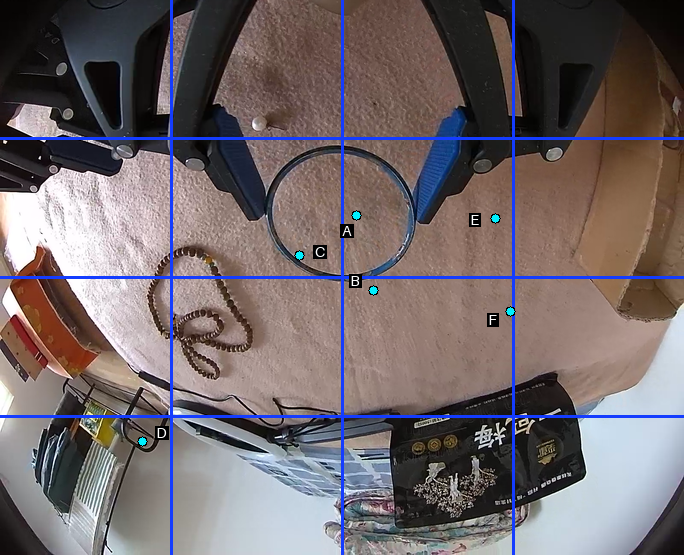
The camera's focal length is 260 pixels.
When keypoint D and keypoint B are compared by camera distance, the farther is keypoint D.
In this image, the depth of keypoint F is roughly 186 mm.
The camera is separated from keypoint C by 174 mm.
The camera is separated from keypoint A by 154 mm.
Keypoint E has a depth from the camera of 142 mm.
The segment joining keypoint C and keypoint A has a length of 48 mm.
